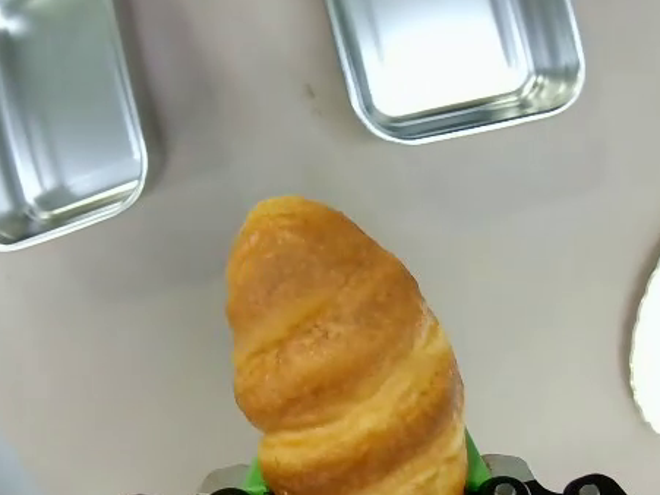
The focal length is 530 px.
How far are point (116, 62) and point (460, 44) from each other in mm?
213

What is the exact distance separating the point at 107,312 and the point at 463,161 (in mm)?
258

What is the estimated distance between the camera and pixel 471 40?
302 millimetres

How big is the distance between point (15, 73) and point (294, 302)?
0.32m

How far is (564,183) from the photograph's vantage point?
323mm

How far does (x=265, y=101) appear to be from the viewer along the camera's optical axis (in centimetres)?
31.4

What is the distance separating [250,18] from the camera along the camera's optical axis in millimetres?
302

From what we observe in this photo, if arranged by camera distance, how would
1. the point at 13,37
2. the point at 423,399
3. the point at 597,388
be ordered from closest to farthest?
1. the point at 423,399
2. the point at 13,37
3. the point at 597,388

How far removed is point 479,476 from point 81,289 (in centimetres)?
31.4

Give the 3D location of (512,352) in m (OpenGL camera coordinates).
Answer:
(0.127, -0.071, -0.349)

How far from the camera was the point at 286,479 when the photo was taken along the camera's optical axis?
0.329 ft

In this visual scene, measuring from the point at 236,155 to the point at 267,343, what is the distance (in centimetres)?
23.7

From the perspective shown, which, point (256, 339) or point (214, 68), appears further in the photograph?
point (214, 68)

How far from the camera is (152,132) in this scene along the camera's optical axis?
31.6cm

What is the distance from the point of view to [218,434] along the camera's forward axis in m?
0.36

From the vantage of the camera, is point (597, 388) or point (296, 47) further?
point (597, 388)

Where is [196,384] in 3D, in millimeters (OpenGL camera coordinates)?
(-94, -95, -357)

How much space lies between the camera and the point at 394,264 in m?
0.11

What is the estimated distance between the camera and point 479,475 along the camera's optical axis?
0.354 feet

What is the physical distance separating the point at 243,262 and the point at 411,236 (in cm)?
23.6

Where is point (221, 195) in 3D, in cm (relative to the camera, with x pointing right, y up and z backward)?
(-6.8, 3.3, -32.7)

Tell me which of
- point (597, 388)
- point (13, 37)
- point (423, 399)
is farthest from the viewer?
point (597, 388)

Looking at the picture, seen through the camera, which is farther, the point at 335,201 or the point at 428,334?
the point at 335,201
